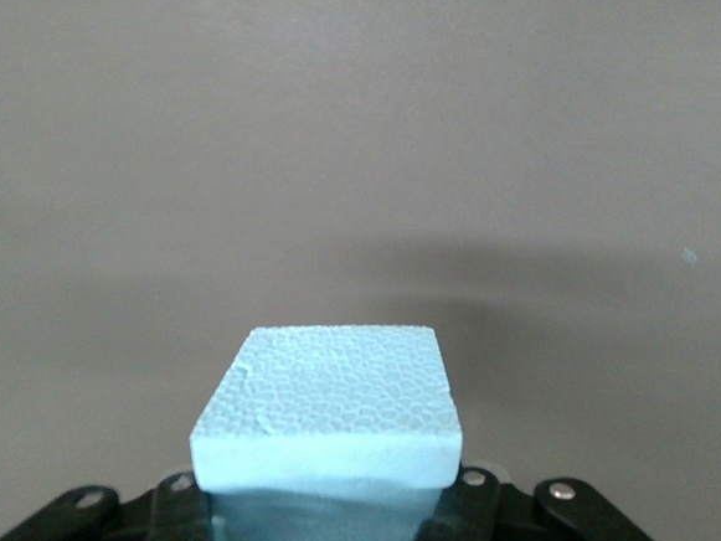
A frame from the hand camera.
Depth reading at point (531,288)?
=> 34.5 cm
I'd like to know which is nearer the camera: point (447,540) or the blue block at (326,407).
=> Point (447,540)
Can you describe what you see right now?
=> A pale blue foam block is held between black gripper fingers in front of a plain grey surface.
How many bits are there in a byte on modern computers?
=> Eight
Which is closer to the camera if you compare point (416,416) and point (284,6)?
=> Point (416,416)
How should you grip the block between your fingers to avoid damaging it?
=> Gently, so it doesn't dent
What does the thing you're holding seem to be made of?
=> Foam, probably polystyrene
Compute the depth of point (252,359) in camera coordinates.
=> 14.1 cm
